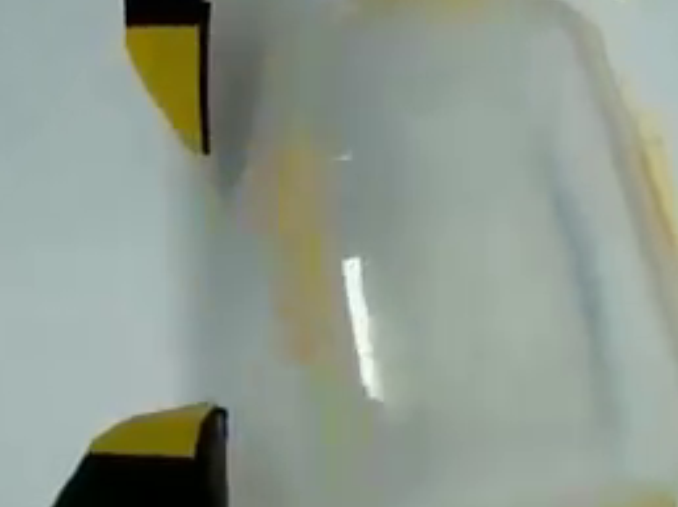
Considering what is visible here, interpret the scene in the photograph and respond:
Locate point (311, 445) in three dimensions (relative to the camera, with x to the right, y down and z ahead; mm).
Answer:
(-13, 70, 195)

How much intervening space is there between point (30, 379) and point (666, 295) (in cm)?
26.9

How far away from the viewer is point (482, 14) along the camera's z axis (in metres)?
0.253

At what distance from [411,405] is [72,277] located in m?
0.143

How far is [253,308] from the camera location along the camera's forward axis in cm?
21.0

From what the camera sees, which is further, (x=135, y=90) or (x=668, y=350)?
(x=135, y=90)

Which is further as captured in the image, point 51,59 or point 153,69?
point 51,59

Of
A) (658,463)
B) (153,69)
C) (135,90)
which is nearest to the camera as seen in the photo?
(153,69)

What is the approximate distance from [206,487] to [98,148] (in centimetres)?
18.3

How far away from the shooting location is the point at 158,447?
95 millimetres

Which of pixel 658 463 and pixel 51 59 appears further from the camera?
pixel 51 59

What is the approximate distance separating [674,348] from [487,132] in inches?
4.97

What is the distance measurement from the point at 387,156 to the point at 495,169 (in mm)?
46

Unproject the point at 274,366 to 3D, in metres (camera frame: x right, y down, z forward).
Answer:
(-0.025, 0.042, 0.204)

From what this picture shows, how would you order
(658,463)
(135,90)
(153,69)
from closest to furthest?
(153,69) < (658,463) < (135,90)

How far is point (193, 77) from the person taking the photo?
5.81 inches

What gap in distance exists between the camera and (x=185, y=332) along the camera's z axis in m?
0.207

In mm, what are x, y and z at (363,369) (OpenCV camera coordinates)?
(8, 43, 203)

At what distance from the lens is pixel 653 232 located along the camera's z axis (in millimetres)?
217

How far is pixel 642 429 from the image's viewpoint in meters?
0.192

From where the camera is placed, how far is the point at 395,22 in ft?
0.822

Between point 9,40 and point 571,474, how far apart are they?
336 millimetres

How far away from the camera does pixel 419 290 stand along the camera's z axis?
21.2 centimetres
